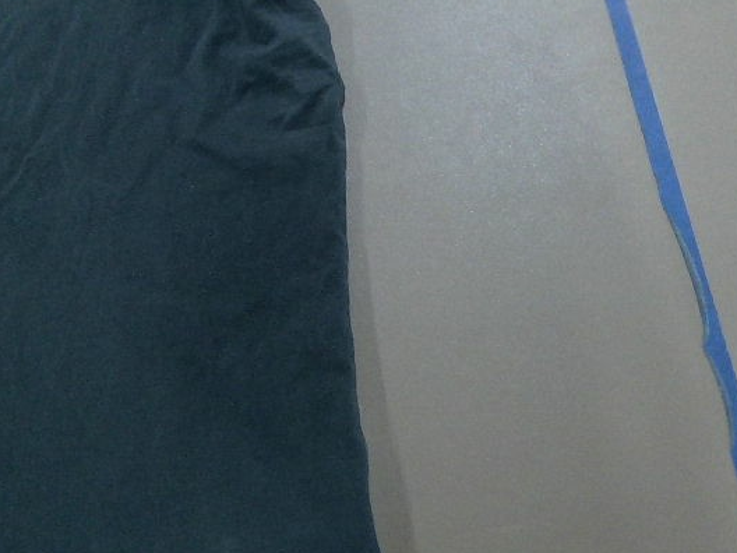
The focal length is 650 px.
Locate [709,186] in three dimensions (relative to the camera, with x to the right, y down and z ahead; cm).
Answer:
(15.3, -4.0, 29.1)

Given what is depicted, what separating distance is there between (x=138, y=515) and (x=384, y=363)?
12.2cm

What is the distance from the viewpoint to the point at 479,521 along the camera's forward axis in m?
0.258

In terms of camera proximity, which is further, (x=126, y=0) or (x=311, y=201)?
(x=126, y=0)

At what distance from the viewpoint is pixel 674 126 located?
0.993 feet

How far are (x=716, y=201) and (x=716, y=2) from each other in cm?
11.1

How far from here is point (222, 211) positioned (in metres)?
0.316

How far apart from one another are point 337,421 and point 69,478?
12.2cm

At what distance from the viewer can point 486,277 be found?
0.291 m

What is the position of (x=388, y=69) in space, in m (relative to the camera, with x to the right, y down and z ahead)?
(0.011, -0.108, 0.336)

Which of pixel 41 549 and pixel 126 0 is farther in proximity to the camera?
pixel 126 0

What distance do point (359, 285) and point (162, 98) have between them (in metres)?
0.153

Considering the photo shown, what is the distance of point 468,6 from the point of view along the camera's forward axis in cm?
34.1

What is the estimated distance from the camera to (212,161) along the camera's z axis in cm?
32.6

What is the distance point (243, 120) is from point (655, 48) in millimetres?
208

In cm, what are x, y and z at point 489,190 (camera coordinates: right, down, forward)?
(5.7, -4.1, 30.5)

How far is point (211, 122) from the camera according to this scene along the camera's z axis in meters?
0.334

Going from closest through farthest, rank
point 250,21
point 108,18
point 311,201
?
point 311,201 → point 250,21 → point 108,18

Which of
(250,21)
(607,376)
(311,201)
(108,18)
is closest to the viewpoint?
(607,376)

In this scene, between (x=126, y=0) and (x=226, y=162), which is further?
(x=126, y=0)

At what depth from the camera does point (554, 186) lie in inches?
11.84

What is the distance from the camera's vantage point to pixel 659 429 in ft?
0.854

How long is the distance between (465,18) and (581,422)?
8.33 inches
